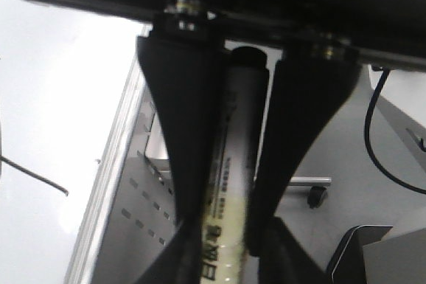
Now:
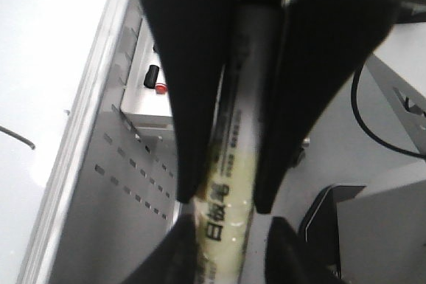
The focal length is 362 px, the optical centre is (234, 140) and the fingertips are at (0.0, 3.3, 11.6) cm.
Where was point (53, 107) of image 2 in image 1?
[84, 157]
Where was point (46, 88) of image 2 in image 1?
[80, 139]
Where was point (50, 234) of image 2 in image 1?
[82, 277]
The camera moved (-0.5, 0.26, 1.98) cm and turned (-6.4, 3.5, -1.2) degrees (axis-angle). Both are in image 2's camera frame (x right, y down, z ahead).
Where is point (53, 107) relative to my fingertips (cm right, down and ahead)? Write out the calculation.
In image 1: (84, 157)
Lens distortion: small
Corrected for the turn = (84, 157) rotated by (6.4, -3.5, 1.2) degrees = (57, 113)
Parallax in y = 113 - 107 = 6 px, too small to triangulate
Estimated depth ~ 28.3 cm
Right of the camera ~ -14.0 cm
Down from the camera ~ -2.5 cm
Offset = (right, down, depth) - fingertips = (-14.0, -2.5, 28.3) - (0.0, 3.3, 11.6) = (-14.0, -5.8, 16.7) cm
If I closed now, would that point be between the fingertips? no
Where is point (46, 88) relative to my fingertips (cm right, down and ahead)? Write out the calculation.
In image 1: (80, 139)
Lens distortion: small
Corrected for the turn = (80, 139) rotated by (6.4, -3.5, 1.2) degrees = (52, 94)
Parallax in x = 52 - 46 = 6 px, too small to triangulate
Estimated depth ~ 28.4 cm
Right of the camera ~ -14.5 cm
Down from the camera ~ -4.0 cm
Offset = (right, down, depth) - fingertips = (-14.5, -4.0, 28.4) - (0.0, 3.3, 11.6) = (-14.5, -7.3, 16.8) cm
If I closed now, would that point be between the fingertips? no
